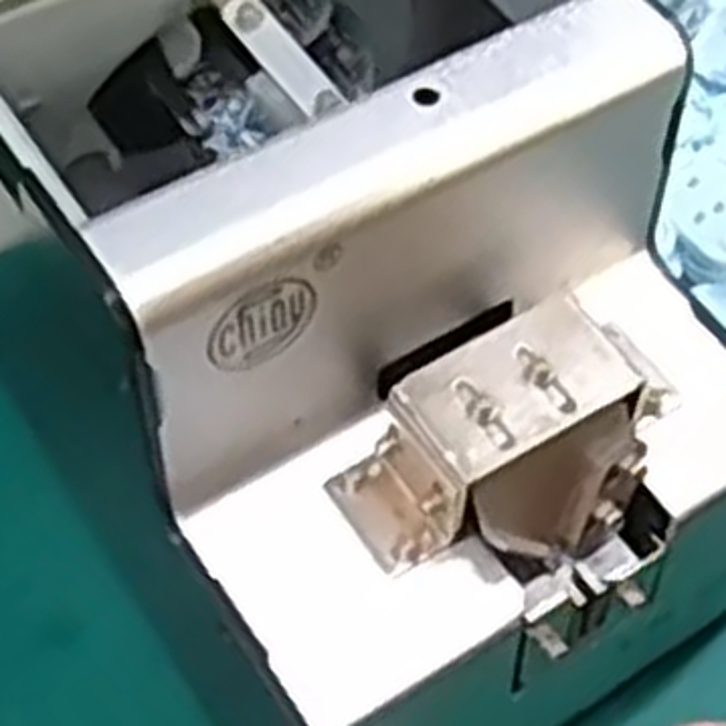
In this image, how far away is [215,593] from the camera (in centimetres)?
29.7

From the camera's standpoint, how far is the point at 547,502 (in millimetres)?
307

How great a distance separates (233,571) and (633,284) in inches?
4.26

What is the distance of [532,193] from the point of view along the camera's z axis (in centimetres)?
34.0

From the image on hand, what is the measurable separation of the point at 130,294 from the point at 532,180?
0.117 metres

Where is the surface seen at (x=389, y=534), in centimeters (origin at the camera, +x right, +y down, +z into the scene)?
(0.5, 3.3, 30.3)

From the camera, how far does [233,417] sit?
0.987 feet

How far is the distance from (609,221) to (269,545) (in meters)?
0.107

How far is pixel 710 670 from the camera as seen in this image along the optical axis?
0.365m

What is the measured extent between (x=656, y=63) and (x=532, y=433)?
0.250 ft

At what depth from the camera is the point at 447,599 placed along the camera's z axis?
29.7 cm

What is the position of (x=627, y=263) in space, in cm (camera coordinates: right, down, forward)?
(5.9, -2.2, 33.8)

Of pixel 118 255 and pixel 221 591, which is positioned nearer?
pixel 118 255

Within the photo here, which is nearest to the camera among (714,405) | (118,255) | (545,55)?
(118,255)

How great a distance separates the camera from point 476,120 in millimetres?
281

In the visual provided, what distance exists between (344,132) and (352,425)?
0.065m

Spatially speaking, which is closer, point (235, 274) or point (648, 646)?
point (235, 274)

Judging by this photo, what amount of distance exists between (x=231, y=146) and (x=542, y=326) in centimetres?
10.0

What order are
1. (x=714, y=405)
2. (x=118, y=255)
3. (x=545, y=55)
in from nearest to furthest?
1. (x=118, y=255)
2. (x=545, y=55)
3. (x=714, y=405)

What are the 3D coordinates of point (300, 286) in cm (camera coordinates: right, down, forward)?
(-1.1, -1.4, 27.3)

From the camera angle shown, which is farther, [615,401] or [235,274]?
[615,401]

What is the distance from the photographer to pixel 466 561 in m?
0.300

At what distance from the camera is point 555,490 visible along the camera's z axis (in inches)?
12.08
